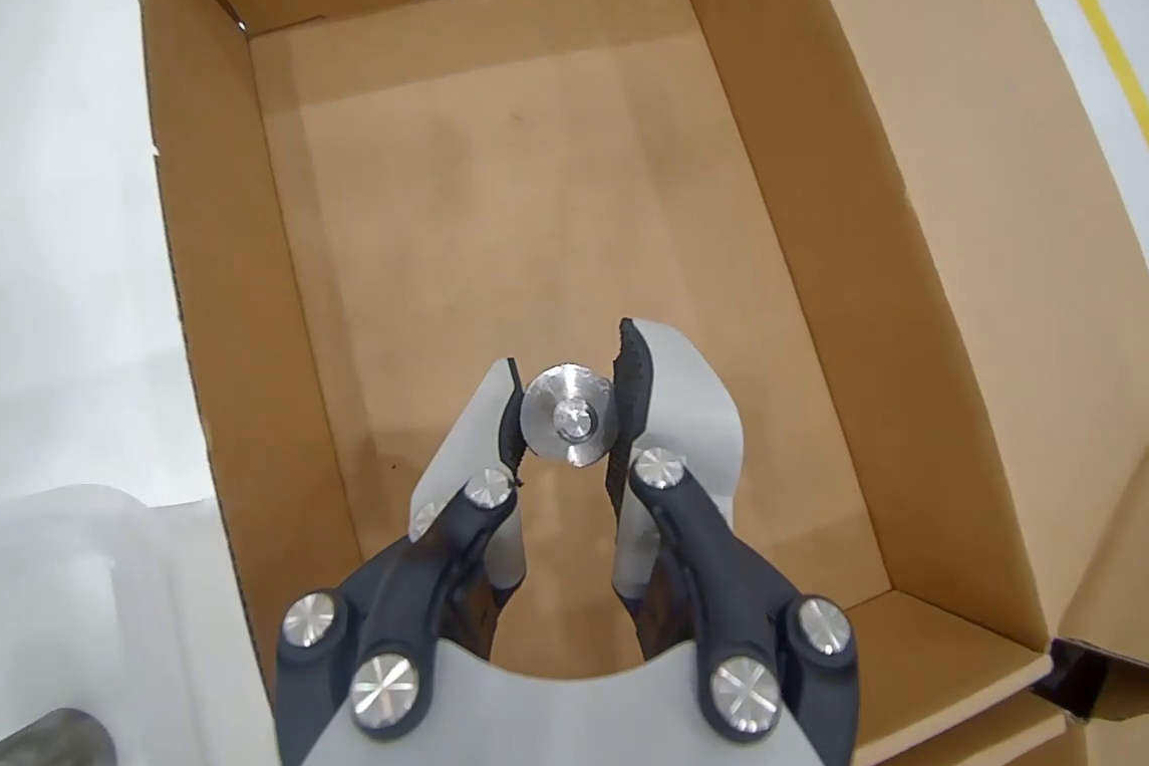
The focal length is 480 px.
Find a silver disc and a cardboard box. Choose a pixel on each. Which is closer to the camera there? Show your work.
Silver disc: at (569, 409), depth ≈ 11.2 cm
Cardboard box: at (467, 110), depth ≈ 20.6 cm
Depths: 11.2 < 20.6
Closer: silver disc
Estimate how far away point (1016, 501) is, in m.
0.14
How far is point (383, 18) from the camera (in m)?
0.21
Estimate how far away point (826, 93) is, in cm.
16.6
